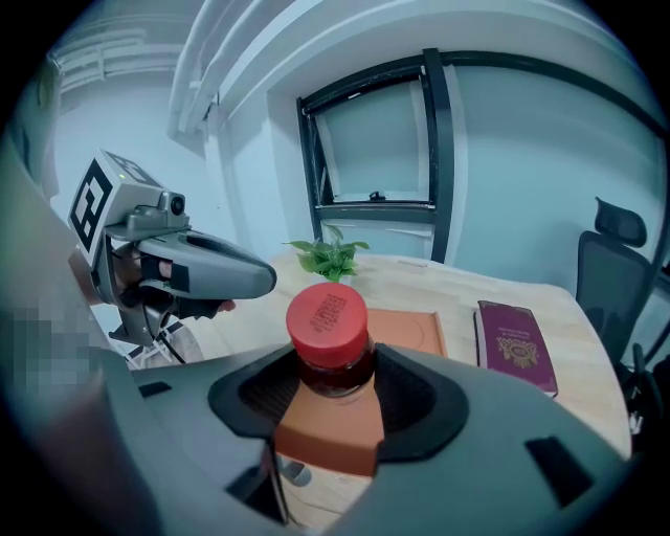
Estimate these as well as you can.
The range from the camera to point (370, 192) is 110.7 centimeters.
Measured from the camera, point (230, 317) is 42.1 centimeters away.
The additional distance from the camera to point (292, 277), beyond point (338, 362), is 53.9 centimeters.
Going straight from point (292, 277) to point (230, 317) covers 26.6 centimeters.
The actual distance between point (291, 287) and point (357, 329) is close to 51.1 centimeters.
